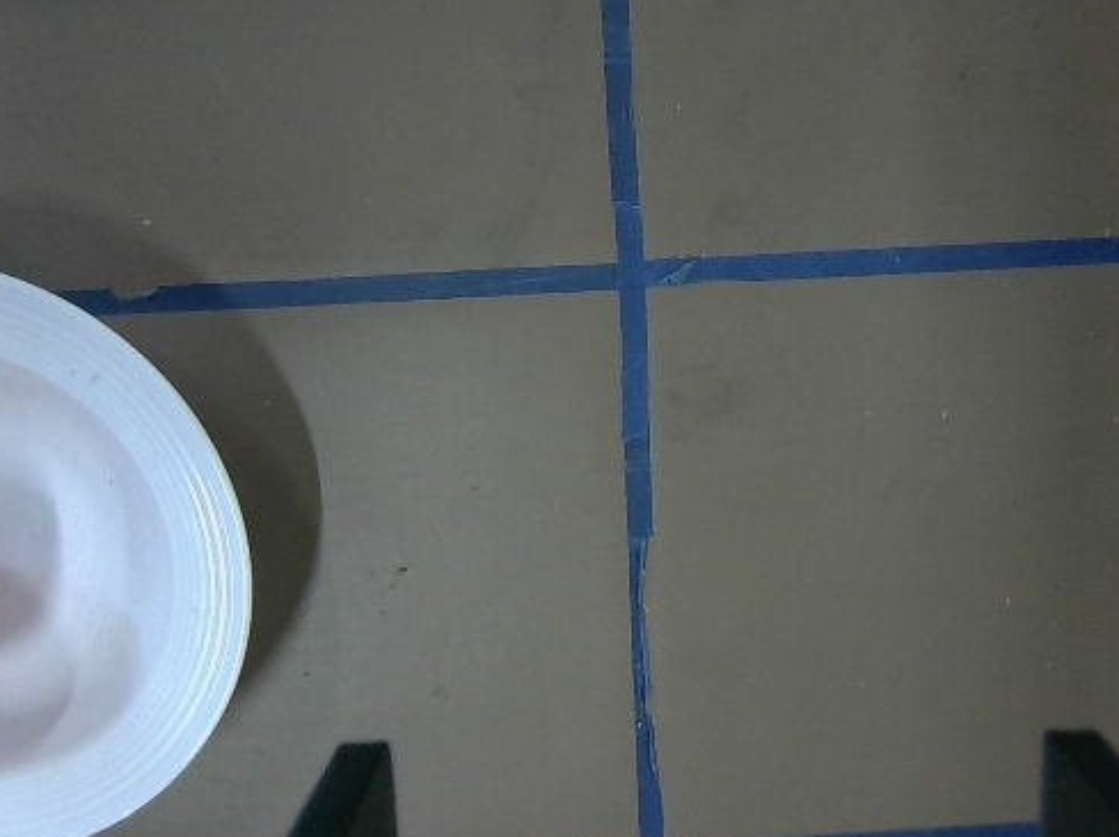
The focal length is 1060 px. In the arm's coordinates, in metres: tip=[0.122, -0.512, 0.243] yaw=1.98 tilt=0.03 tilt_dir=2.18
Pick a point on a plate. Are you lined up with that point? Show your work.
Plate: at (56, 458)
Spot straight below the gripper: (646, 459)
Offset right in the picture ≈ -0.220 m
Offset up in the picture ≈ 0.007 m
Picture right, in the arm's axes = (cos(yaw), sin(yaw)) = (cos(1.98), sin(1.98)) = (-0.398, 0.917)
Picture up, in the arm's axes = (-sin(yaw), cos(yaw)) = (-0.917, -0.398)
Move = offset right × picture right + offset up × picture up = -0.220 × (-0.398, 0.917) + 0.007 × (-0.917, -0.398) = (0.081, -0.205) m
Goal = tip + move = (0.122, -0.512) + (0.081, -0.205) = (0.203, -0.717) m
Distance to move = √(0.081² + (-0.205)²) = 0.220 m
Lined up (within 0.02 m)? 0.220 ≥ 0.02, so no
